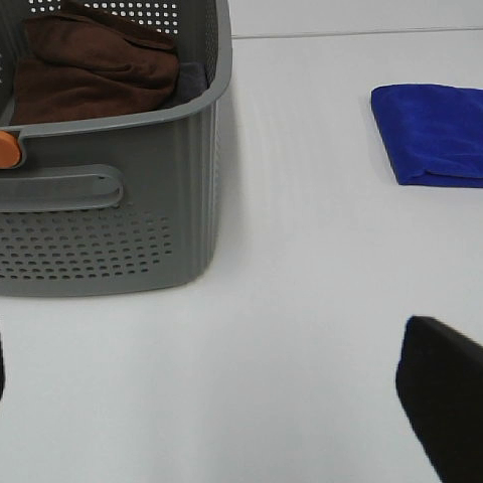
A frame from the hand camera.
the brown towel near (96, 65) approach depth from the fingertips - 41.9cm
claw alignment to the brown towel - 10.1cm to the left, 3.9cm up
